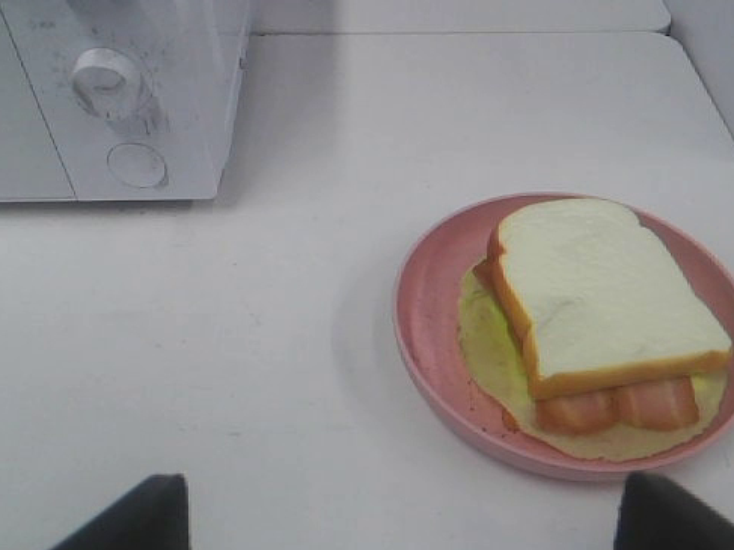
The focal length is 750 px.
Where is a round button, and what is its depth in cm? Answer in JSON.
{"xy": [136, 165], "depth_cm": 48.3}
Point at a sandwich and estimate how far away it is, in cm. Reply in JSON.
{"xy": [588, 332], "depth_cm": 39.8}
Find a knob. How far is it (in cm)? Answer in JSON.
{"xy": [109, 83], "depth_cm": 42.1}
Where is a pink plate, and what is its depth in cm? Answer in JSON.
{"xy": [430, 275], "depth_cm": 47.2}
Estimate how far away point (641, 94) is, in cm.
63.6
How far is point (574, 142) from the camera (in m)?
0.590
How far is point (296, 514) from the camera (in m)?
0.383
